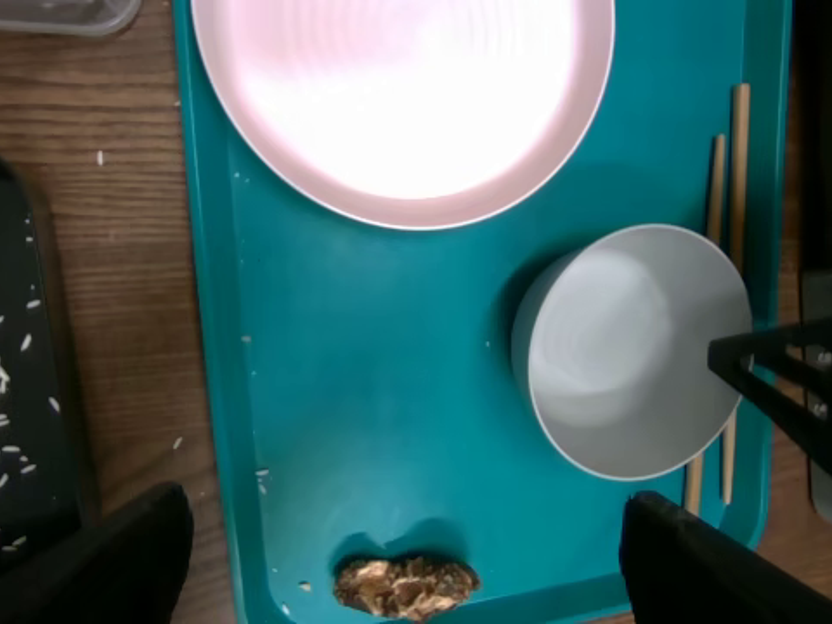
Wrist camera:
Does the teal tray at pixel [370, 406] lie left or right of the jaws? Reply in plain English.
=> For alignment with the teal tray at pixel [370, 406], the direction of travel is left.
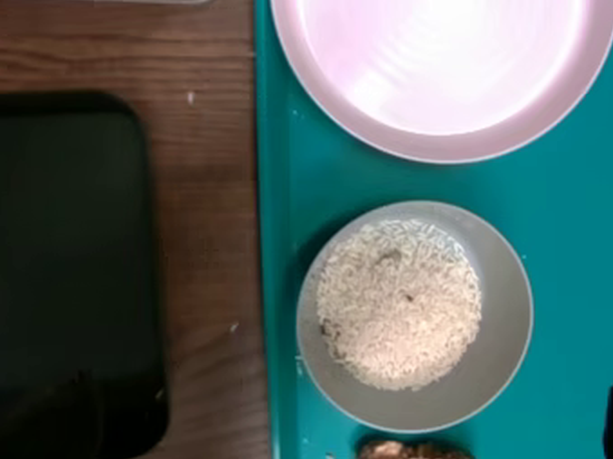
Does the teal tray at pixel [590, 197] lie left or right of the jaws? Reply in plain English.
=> For alignment with the teal tray at pixel [590, 197], the direction of travel is right.
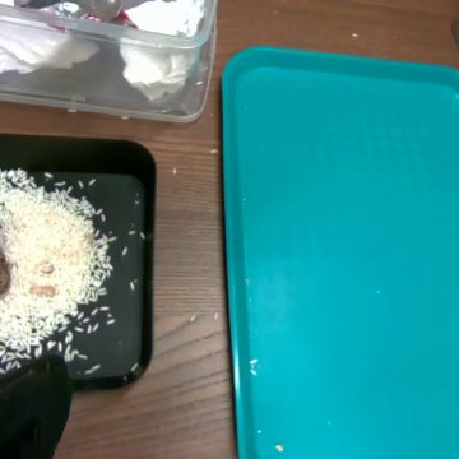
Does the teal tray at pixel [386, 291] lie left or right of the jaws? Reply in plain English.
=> For alignment with the teal tray at pixel [386, 291], the direction of travel is right.
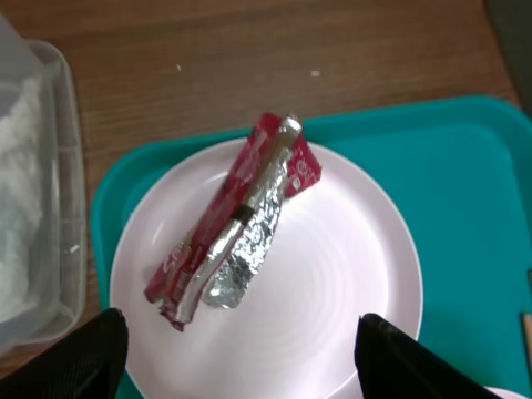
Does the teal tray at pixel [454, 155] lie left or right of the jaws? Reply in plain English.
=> For alignment with the teal tray at pixel [454, 155], the direction of travel is right.
